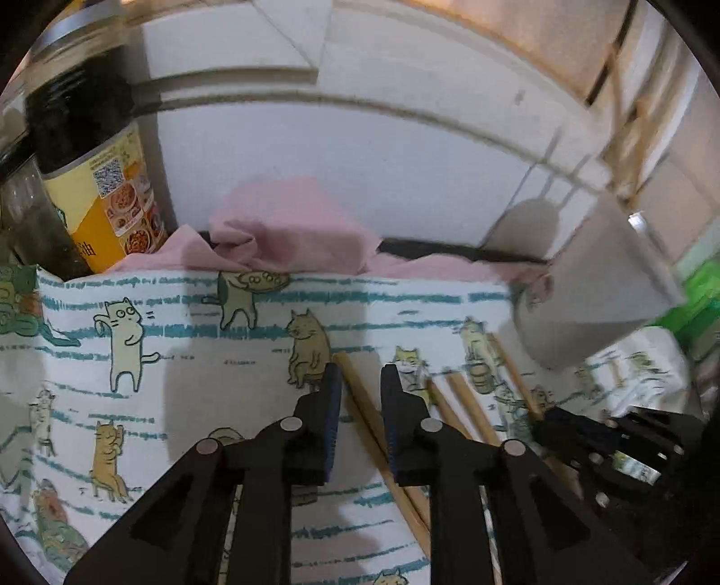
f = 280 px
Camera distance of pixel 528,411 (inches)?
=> approximately 5.7 inches
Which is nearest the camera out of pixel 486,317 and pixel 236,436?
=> pixel 236,436
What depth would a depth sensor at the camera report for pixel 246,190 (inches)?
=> approximately 5.8 inches
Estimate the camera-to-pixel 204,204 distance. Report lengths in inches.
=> approximately 6.1 inches
